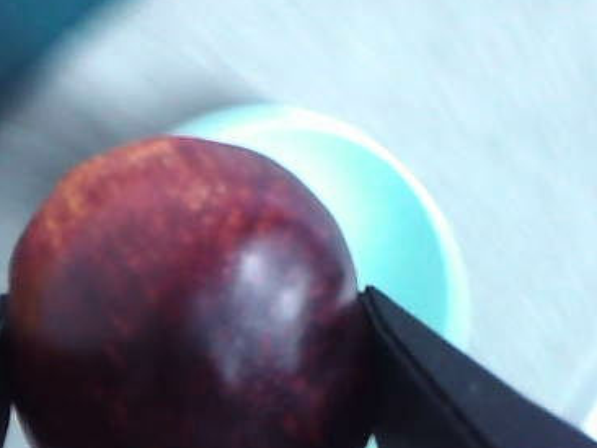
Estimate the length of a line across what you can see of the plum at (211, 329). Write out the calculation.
Real size: about 5.1 cm
Opposite edges: (8, 329), (364, 329)
Size in the image = 364 - 8 = 356 px
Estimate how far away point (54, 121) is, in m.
0.296
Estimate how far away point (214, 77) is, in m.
0.313
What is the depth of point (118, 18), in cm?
31.4
